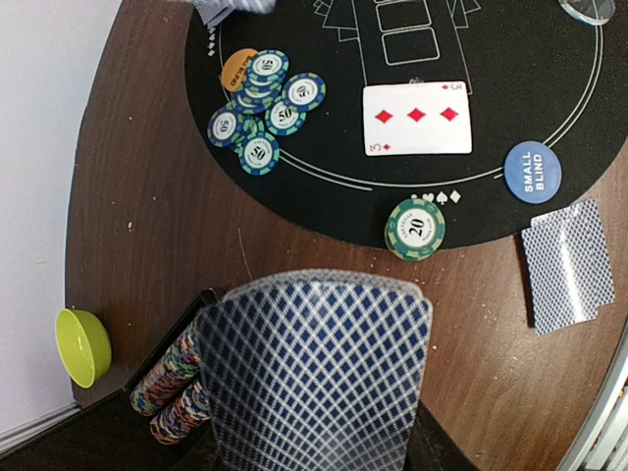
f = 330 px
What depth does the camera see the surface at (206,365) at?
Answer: Approx. 2.6in
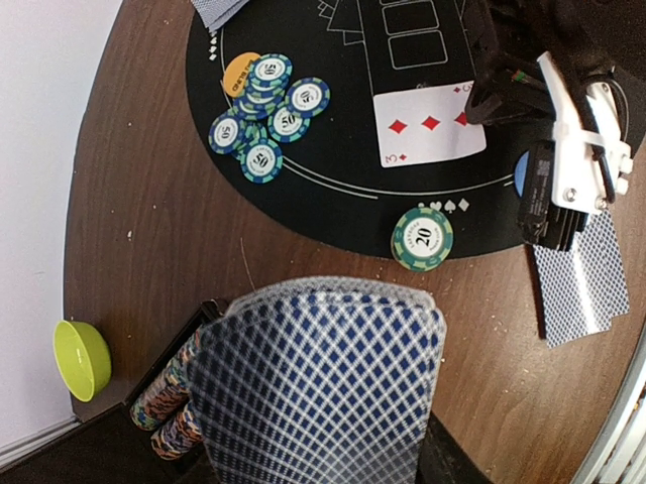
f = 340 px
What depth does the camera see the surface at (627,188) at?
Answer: Approx. 4.8in
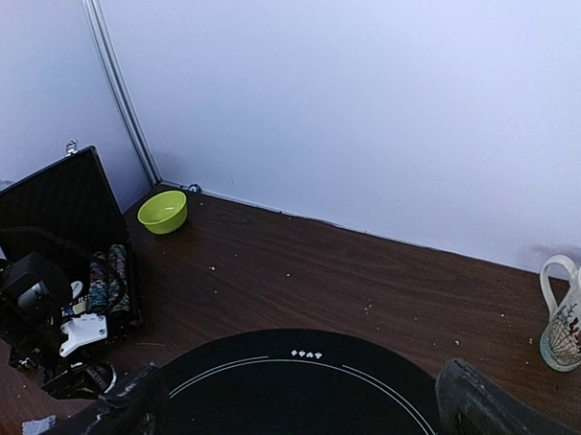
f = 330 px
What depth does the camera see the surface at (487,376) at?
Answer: Approx. 12.8in
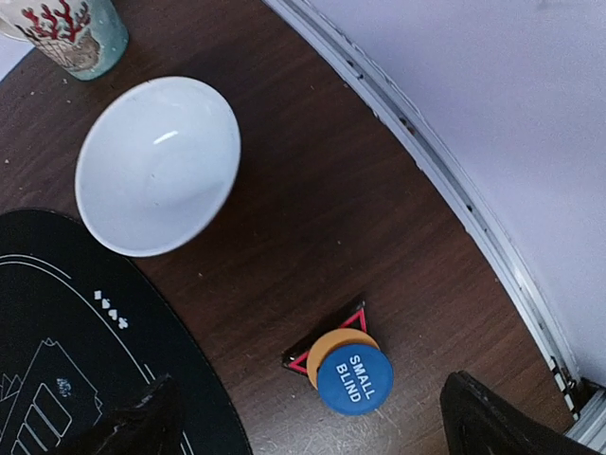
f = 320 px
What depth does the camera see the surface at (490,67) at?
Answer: Approx. 6.4in
